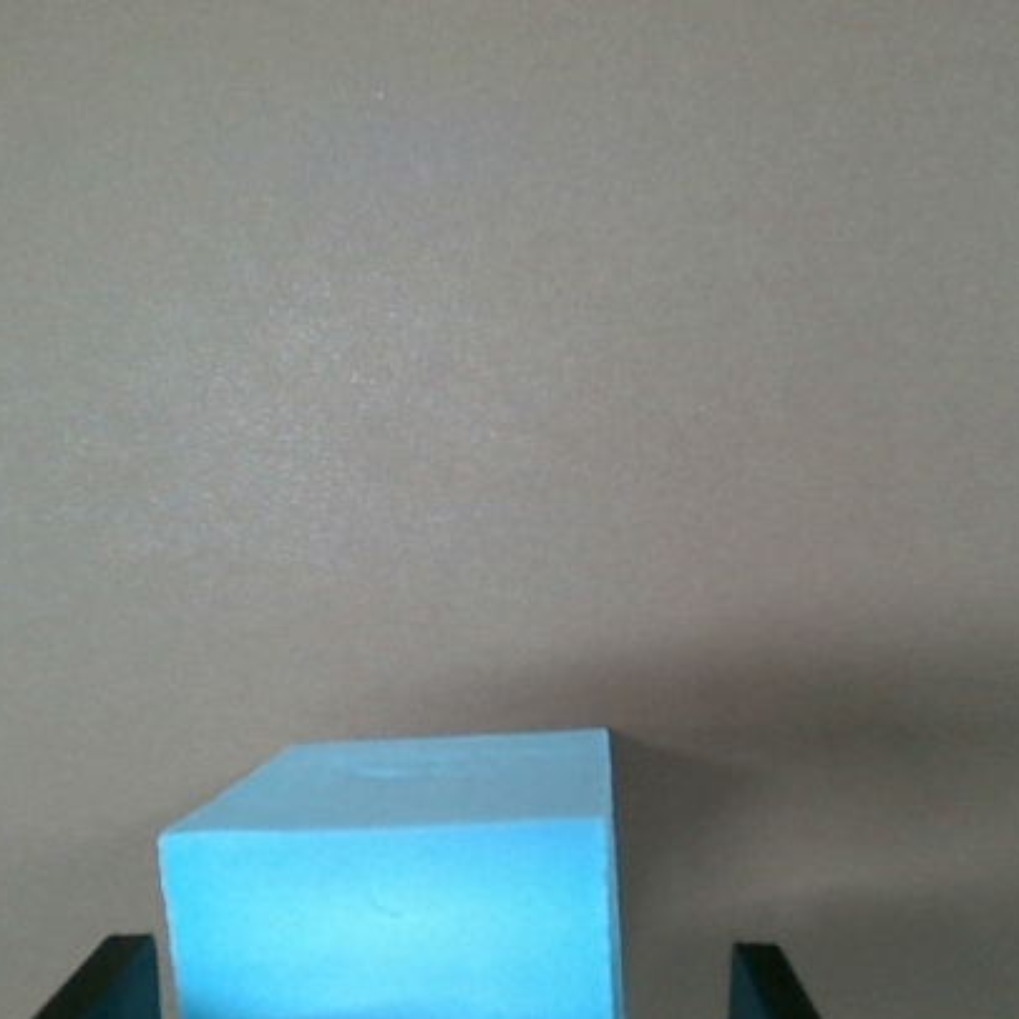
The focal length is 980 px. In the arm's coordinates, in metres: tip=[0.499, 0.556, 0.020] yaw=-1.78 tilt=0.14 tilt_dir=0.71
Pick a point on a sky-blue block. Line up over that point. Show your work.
Sky-blue block: pixel (391, 907)
Spot straight below the gripper: (453, 962)
Error right in the image ≈ 0.000 m
Error up in the image ≈ 0.024 m
Image right, in the arm's axes = (cos(yaw), sin(yaw)) = (cos(-1.78), sin(-1.78)) = (-0.208, -0.978)
Image up, in the arm's axes = (-sin(yaw), cos(yaw)) = (0.978, -0.208)
Move = error right * image right + error up * image up = 0.000 * (-0.208, -0.978) + 0.024 * (0.978, -0.208) = (0.023, -0.005) m
Goal = tip + move = (0.499, 0.556) + (0.023, -0.005) = (0.522, 0.551) m
Length of the move = sqrt(0.023^2 + (-0.005)^2) = 0.024 m
Lined up to begin with (within 0.02 m)? 0.024 >= 0.02, so no
